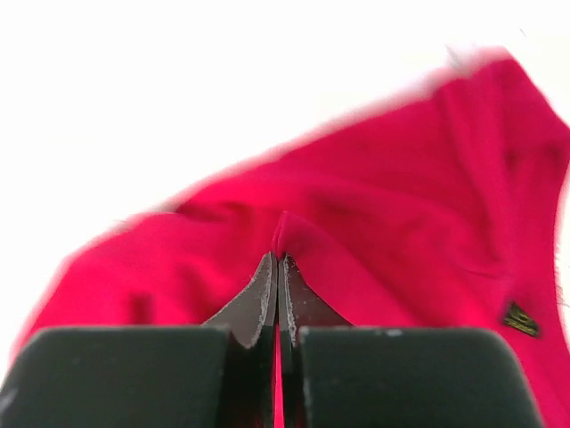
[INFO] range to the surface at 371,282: 0.17 meters.
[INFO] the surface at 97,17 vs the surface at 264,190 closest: The surface at 264,190.
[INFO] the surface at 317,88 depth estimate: 0.18 meters.
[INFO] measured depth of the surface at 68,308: 0.22 meters.
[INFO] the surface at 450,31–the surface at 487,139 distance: 0.05 meters.
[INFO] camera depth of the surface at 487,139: 0.14 meters.
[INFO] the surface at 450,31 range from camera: 0.15 meters.
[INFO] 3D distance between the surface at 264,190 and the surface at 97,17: 0.16 meters.
